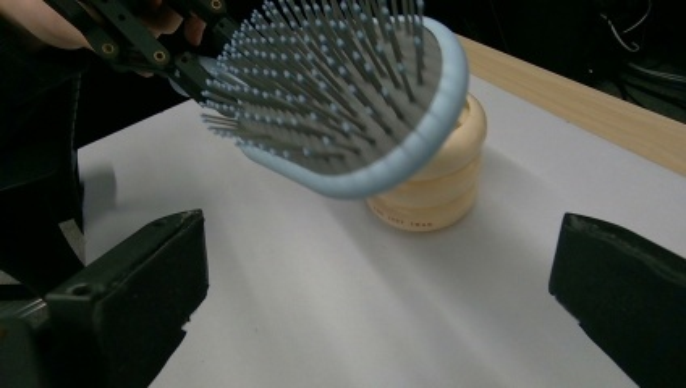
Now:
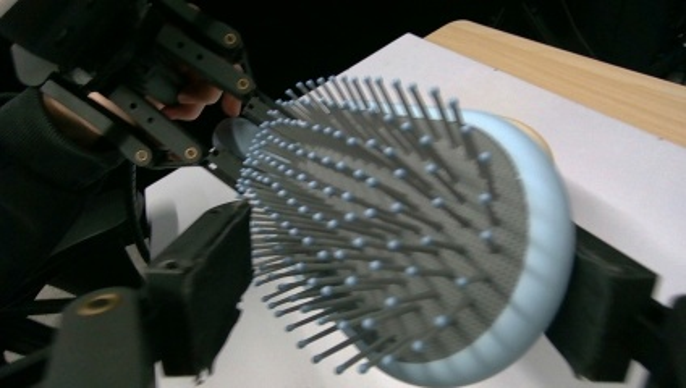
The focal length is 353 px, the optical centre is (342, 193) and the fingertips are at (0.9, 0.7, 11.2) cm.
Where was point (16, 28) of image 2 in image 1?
out of view
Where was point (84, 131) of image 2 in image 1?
[29, 37]
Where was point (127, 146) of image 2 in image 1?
[94, 36]
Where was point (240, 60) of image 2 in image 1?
out of view
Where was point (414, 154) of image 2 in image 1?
[381, 39]
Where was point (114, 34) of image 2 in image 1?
out of view
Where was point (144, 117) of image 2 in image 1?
[116, 12]
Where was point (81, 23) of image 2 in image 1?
out of view
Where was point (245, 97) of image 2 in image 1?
[215, 19]
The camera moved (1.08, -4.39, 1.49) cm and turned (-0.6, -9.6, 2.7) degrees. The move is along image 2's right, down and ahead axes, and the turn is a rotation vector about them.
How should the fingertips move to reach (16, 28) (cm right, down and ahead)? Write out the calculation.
Match in image 1: out of view, so can't triangulate
Depth by eye ≈ 13.4 cm
Right of the camera = (x − centre x) × depth / focal length = (16 − 342) × 13.4 / 353 = -12.4 cm
Down from the camera = (y − centre y) × depth / focal length = (28 − 193) × 13.4 / 353 = -6.3 cm
From the fingertips = (right, down, depth) − fingertips = (-12.4, -6.3, 13.4) − (0.9, 0.7, 11.2) = (-13.3, -7.0, 2.2) cm
Between the fingers? no
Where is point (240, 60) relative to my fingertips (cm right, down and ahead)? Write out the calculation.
Match in image 1: out of view, so can't triangulate
Depth by eye ≈ 17.7 cm
Right of the camera = (x − centre x) × depth / focal length = (240 − 342) × 17.7 / 353 = -5.1 cm
Down from the camera = (y − centre y) × depth / focal length = (60 − 193) × 17.7 / 353 = -6.7 cm
From the fingertips = (right, down, depth) − fingertips = (-5.1, -6.7, 17.7) − (0.9, 0.7, 11.2) = (-6.0, -7.4, 6.5) cm
Between the fingers? no
